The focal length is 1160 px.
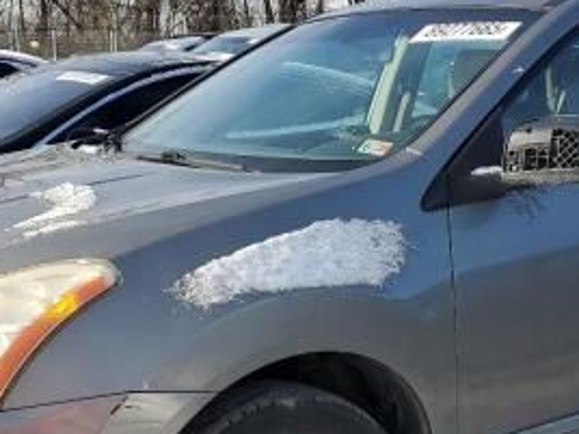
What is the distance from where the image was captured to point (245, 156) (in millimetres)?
3162

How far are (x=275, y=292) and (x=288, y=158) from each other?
0.66 meters

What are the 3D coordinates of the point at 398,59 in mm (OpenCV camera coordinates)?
(321, -460, 3446)

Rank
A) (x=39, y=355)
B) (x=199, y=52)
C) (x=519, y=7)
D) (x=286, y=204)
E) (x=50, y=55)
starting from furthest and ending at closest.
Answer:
(x=50, y=55), (x=199, y=52), (x=519, y=7), (x=286, y=204), (x=39, y=355)

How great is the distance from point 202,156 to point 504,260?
0.90 meters

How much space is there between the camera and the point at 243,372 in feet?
8.00

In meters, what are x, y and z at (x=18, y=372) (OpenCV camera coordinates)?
(-0.52, 0.30, 2.24)

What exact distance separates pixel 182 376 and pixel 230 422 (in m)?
0.16

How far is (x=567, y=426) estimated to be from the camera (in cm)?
308

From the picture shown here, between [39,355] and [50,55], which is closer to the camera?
[39,355]

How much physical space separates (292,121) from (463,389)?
0.97 m

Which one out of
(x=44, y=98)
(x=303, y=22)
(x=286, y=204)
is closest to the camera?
(x=286, y=204)

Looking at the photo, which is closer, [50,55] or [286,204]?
[286,204]

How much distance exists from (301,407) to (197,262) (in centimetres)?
39

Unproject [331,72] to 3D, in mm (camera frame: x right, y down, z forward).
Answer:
(129, -435, 3559)

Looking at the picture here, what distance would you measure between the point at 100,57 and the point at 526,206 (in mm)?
4022

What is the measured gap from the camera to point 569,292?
2998 mm

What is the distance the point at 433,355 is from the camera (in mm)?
2742

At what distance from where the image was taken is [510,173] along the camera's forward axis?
9.41 feet

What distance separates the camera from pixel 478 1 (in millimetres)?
3564

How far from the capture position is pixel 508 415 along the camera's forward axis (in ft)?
9.61

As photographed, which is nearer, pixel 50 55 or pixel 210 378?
pixel 210 378

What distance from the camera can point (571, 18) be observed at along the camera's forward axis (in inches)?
130
